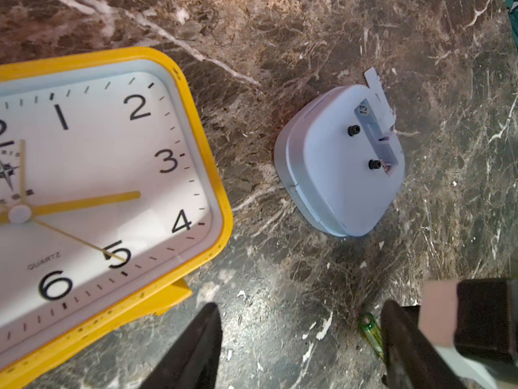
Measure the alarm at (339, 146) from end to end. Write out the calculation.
True size: about 9.5 cm
Endpoints: (313, 99), (380, 220)
Size in the image = sqrt((380 - 313)^2 + (220 - 99)^2) = 138 px
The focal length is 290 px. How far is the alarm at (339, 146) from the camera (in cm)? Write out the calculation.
Distance from the camera = focal length * true size / size in the image = 290 * 9.5 / 138 = 20.0 cm
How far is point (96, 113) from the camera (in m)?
0.13
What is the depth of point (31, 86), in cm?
11.3
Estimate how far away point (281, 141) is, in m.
0.20
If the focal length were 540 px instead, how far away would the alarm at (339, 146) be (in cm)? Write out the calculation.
Distance from the camera = focal length * true size / size in the image = 540 * 9.5 / 138 = 37.2 cm
